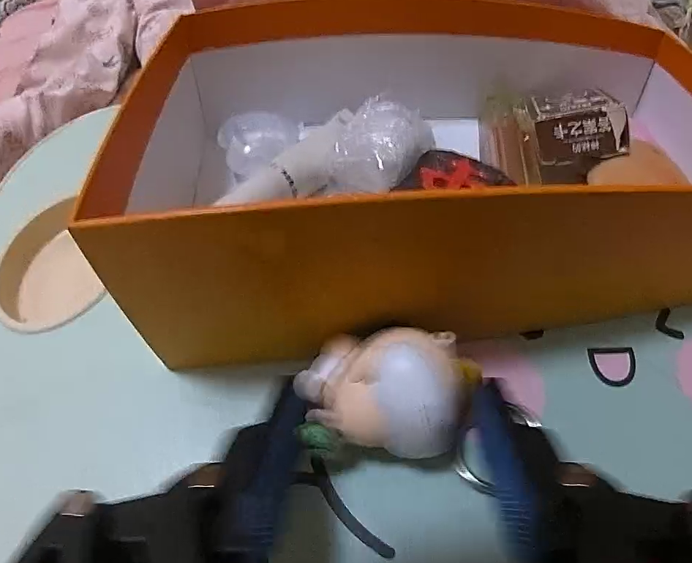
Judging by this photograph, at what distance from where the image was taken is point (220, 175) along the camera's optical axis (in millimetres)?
185

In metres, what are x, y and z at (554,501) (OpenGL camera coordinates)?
(0.036, -0.039, -0.066)

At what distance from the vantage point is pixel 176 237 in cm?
8.8

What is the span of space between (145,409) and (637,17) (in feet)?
2.79

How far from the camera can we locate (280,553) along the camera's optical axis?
0.10m

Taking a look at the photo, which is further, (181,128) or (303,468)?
(181,128)

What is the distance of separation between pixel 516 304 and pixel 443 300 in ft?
0.07

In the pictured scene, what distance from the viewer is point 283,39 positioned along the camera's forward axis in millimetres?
171

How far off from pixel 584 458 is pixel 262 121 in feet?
0.61

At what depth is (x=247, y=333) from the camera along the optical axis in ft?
0.40

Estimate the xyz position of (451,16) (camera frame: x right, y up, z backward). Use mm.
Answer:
(43, 113, -164)

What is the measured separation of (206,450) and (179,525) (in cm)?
5.7

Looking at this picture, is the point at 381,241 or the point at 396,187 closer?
the point at 381,241

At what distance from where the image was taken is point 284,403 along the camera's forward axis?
0.344 ft

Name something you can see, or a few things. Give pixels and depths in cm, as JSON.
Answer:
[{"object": "orange box", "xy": [449, 253], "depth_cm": 9.8}, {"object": "table", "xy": [23, 444], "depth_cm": 11.6}, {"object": "small figurine keychain", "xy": [397, 400], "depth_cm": 9.7}, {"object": "small brown carton", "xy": [579, 136], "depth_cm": 15.1}]

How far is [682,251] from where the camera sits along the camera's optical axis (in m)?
0.11

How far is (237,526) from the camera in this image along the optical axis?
69mm

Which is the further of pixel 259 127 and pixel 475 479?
pixel 259 127
